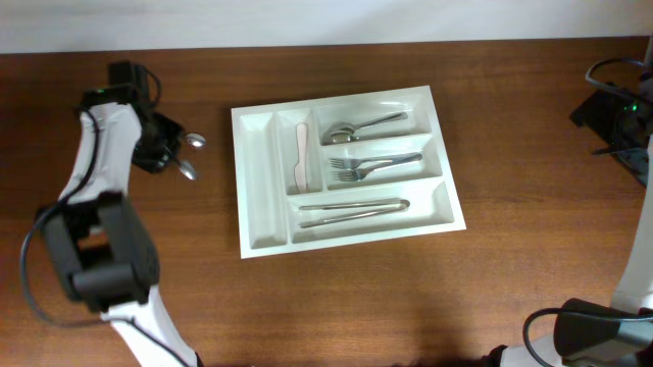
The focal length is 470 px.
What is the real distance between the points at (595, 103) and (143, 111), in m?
0.633
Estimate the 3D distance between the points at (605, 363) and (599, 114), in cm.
31.8
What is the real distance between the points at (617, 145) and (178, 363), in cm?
64.8
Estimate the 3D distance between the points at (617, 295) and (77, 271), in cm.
55.9
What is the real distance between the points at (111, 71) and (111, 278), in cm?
36.1
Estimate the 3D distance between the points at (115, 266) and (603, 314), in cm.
50.0
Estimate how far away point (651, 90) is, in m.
0.454
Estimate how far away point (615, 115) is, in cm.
60.3
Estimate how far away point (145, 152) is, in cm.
79.3
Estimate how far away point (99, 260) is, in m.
0.522
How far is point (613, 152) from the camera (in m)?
0.608
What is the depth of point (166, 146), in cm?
81.9
